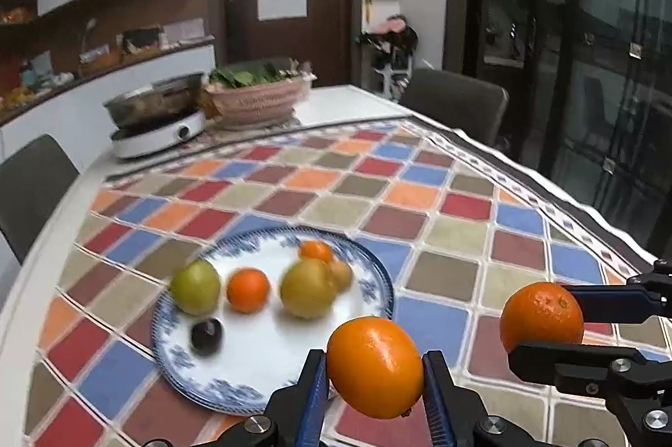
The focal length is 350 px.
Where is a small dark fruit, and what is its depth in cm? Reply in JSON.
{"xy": [204, 333], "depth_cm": 24.4}
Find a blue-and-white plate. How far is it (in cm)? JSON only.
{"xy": [260, 356], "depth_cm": 25.6}
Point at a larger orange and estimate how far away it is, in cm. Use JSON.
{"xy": [373, 363], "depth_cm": 10.7}
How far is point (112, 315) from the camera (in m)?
0.28
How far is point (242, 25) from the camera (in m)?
1.70
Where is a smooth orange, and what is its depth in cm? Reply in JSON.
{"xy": [543, 310], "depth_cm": 13.3}
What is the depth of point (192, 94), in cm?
63.2
